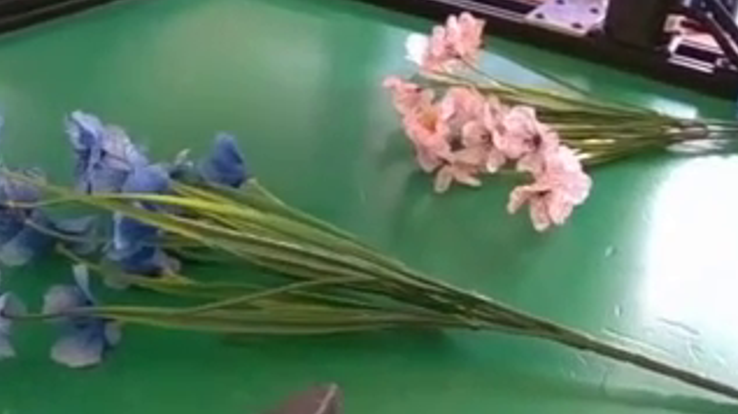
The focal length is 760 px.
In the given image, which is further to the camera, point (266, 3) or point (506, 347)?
point (266, 3)

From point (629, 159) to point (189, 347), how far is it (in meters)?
0.29

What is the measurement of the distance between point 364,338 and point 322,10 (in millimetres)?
400

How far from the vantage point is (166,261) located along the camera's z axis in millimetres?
301

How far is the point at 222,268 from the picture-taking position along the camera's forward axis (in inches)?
12.13

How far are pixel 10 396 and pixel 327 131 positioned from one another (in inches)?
9.16

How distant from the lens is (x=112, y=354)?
26.8 cm

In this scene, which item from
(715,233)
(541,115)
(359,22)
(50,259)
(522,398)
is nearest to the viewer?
(522,398)

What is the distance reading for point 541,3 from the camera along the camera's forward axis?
66.2 centimetres

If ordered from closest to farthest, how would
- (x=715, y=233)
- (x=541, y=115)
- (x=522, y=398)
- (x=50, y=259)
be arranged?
(x=522, y=398), (x=50, y=259), (x=715, y=233), (x=541, y=115)

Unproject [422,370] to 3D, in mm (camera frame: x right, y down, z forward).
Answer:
(20, 60, 270)

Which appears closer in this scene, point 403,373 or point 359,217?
point 403,373

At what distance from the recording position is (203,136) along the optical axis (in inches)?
16.48

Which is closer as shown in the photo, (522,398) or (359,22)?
(522,398)

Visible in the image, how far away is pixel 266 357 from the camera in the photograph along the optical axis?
10.74 inches

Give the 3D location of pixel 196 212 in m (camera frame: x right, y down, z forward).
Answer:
(-0.061, 0.003, 0.284)

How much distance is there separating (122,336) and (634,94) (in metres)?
0.40

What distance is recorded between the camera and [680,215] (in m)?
0.39

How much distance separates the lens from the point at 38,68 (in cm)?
47.8

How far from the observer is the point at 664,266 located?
34.5 centimetres

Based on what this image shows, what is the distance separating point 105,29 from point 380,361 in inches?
14.55

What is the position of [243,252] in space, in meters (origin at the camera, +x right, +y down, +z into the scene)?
(-0.045, 0.017, 0.283)

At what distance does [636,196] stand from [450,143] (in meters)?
0.11
